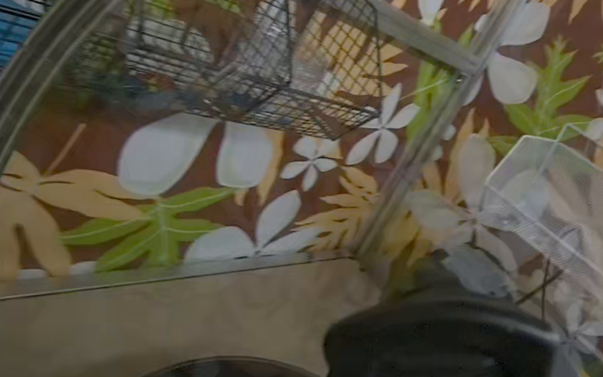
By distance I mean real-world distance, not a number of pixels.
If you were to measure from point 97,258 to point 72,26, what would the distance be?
0.57 m

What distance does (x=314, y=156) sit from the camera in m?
0.79

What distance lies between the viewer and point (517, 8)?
0.78 m

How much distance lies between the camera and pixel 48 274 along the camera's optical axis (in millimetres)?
671

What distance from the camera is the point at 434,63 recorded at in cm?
80.6

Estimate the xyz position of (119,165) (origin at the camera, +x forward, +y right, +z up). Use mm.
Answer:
(640, -187, 23)

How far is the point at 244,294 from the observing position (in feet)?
2.53

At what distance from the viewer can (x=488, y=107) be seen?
0.81 meters

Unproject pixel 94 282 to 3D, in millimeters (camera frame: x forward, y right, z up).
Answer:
(672, -222, -102)

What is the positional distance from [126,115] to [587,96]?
1.984 feet

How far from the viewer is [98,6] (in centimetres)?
16.4

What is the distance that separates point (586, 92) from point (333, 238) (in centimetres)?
49.1

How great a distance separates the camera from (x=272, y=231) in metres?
0.85

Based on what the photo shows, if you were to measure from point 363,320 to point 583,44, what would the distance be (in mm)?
770

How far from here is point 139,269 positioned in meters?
0.73

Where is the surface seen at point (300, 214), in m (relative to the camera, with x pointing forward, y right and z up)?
(0.865, 0.007, -0.040)

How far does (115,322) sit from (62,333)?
45 mm
